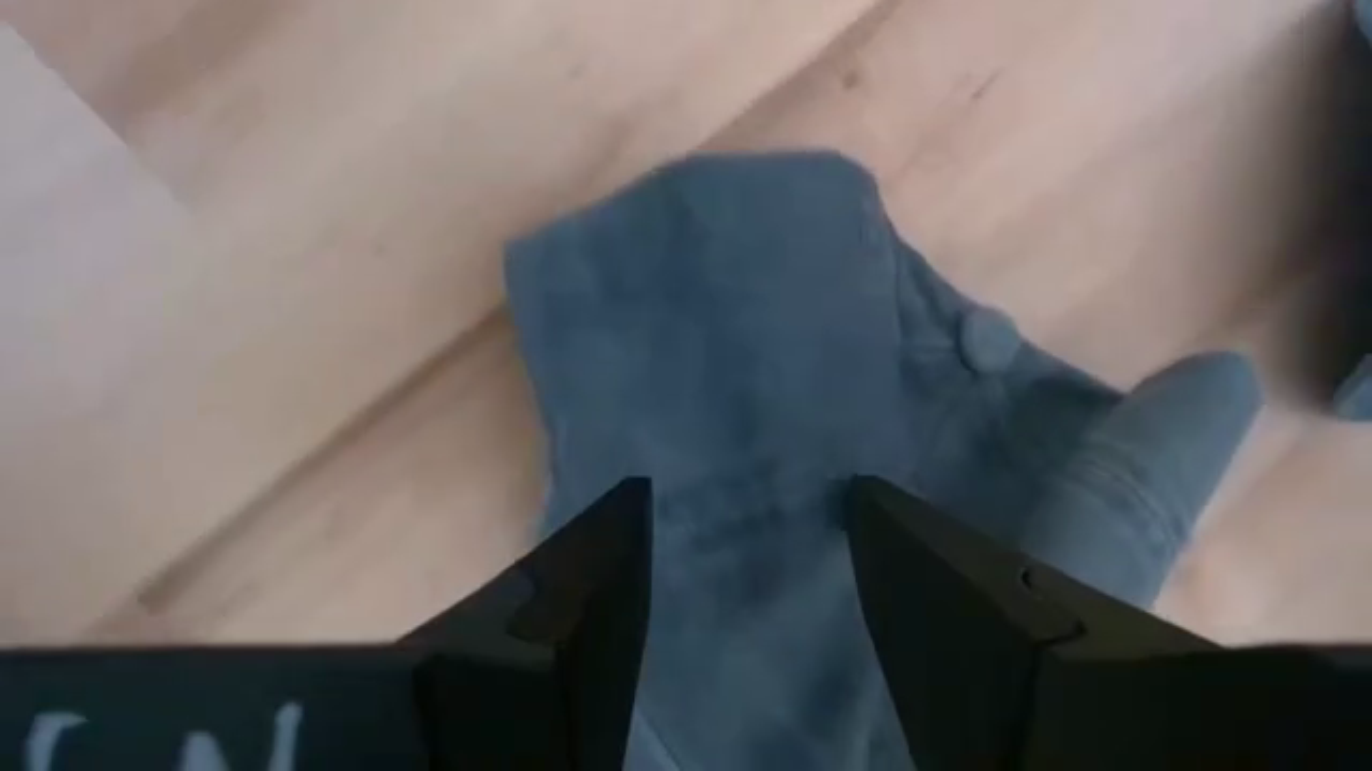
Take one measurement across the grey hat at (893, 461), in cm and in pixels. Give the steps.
Physical span ~ 14.3 cm
Opposite edges: (549, 461), (1229, 461)
Span in the image = 1229 - 549 = 680 px
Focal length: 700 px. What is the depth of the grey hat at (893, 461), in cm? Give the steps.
Distance from the camera = focal length * physical span / span in the image = 700 * 14.3 / 680 = 14.7 cm
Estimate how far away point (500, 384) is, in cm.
15.0
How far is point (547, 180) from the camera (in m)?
0.146
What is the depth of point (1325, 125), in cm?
20.4
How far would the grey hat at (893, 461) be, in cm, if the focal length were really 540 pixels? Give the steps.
Distance from the camera = focal length * physical span / span in the image = 540 * 14.3 / 680 = 11.4 cm
